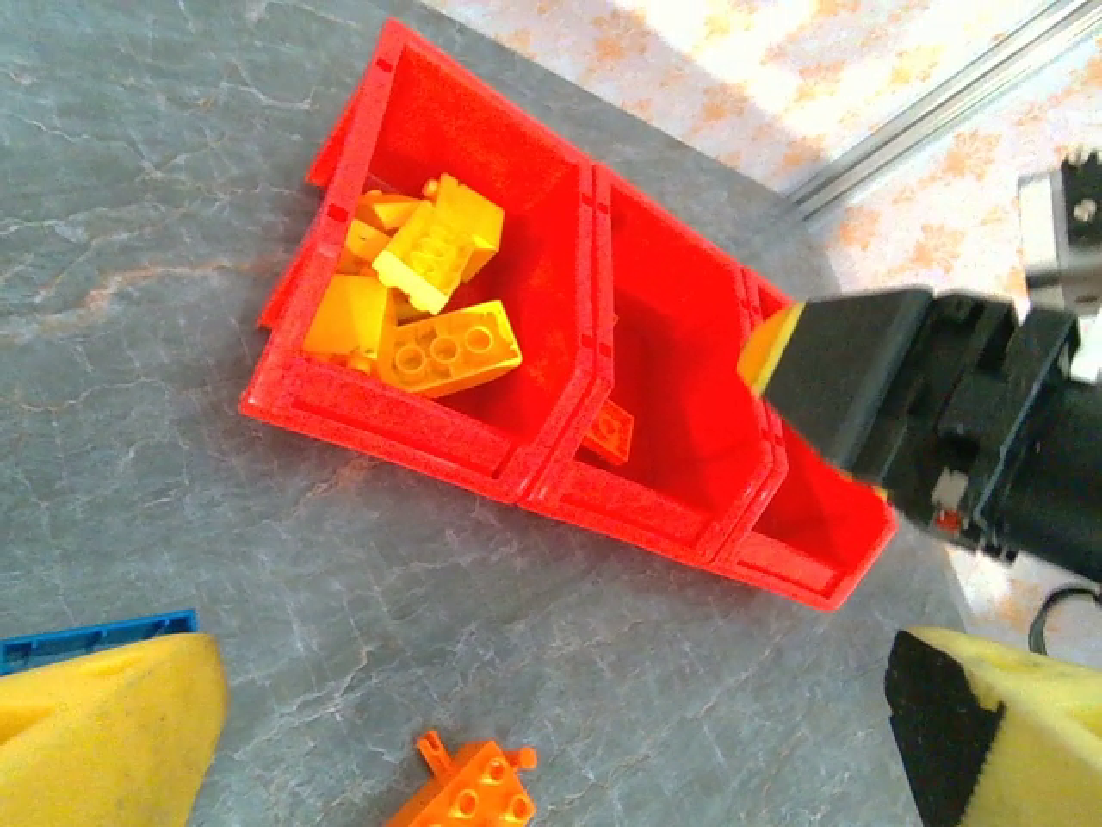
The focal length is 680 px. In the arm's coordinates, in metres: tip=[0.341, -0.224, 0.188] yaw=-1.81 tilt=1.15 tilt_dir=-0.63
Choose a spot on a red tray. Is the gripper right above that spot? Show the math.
Red tray: at (534, 173)
Spot straight below the gripper: (194, 756)
Gap right in the image ≈ 0.080 m
Gap up in the image ≈ 0.270 m
Image right, in the arm's axes = (cos(yaw), sin(yaw)) = (cos(-1.81), sin(-1.81)) = (-0.237, -0.972)
Image up, in the arm's axes = (-sin(yaw), cos(yaw)) = (0.972, -0.237)
Move = gap right × image right + gap up × image up = 0.080 × (-0.237, -0.972) + 0.270 × (0.972, -0.237) = (0.243, -0.142) m
Target = tip + move = (0.341, -0.224) + (0.243, -0.142) = (0.584, -0.366) m
Length of the move = √(0.243² + (-0.142)²) = 0.281 m
Lined up (within 0.02 m)? 0.281 ≥ 0.02, so no
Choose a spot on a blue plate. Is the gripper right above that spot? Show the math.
Blue plate: at (95, 638)
Spot straight below the gripper: (194, 756)
Gap right in the image ≈ -0.038 m
Gap up in the image ≈ 0.027 m
Image right, in the arm's axes = (cos(yaw), sin(yaw)) = (cos(-1.81), sin(-1.81)) = (-0.237, -0.972)
Image up, in the arm's axes = (-sin(yaw), cos(yaw)) = (0.972, -0.237)
Move = gap right × image right + gap up × image up = -0.038 × (-0.237, -0.972) + 0.027 × (0.972, -0.237) = (0.035, 0.031) m
Target = tip + move = (0.341, -0.224) + (0.035, 0.031) = (0.376, -0.193) m
Length of the move = √(0.035² + 0.031²) = 0.047 m
Lined up (within 0.02 m)? 0.047 ≥ 0.02, so no
